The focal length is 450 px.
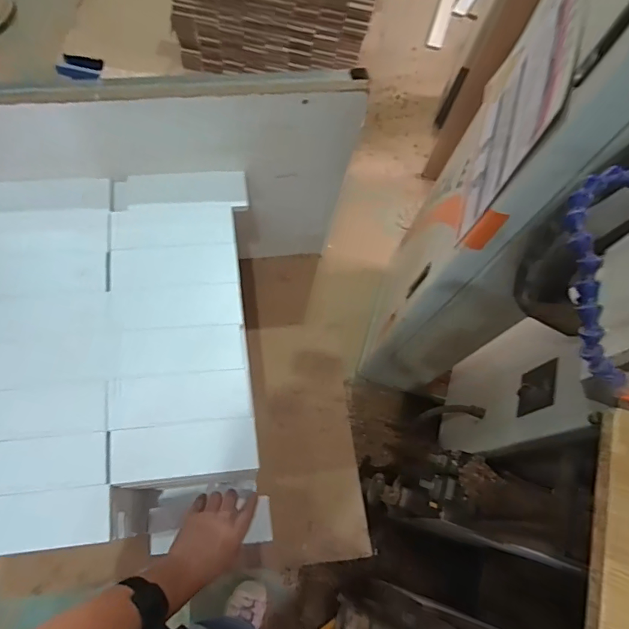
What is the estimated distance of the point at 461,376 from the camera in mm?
1305

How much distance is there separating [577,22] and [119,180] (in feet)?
2.074

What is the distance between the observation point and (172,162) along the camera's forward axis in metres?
0.648

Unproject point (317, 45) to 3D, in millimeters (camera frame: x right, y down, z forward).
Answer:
(-4, -846, 1513)

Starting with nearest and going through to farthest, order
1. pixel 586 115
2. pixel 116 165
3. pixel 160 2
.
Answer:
pixel 586 115 → pixel 116 165 → pixel 160 2

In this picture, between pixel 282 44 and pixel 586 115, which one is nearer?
pixel 586 115

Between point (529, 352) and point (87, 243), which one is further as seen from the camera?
point (529, 352)

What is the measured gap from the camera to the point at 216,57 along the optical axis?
1611 millimetres

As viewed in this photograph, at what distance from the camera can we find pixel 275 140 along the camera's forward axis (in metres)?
0.659

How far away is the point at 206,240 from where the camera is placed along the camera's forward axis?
0.606 meters

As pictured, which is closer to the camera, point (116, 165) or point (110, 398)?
point (110, 398)

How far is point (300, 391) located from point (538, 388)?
47.7cm

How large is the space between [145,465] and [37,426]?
13.5cm

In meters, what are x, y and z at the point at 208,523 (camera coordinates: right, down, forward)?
(-0.133, 0.261, 0.524)

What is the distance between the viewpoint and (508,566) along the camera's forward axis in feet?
3.463

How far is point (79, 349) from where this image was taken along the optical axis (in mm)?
520

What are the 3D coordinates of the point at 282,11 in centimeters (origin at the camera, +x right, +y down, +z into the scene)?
(-11.3, -92.6, 146.2)

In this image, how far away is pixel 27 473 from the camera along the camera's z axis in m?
0.456

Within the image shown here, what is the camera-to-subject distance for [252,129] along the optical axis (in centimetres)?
64.8

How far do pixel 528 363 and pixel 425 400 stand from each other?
42.2 centimetres

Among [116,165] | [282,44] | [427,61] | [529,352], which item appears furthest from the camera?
[427,61]

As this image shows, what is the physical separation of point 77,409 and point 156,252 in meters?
0.228

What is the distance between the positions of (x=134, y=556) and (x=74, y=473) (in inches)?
10.66
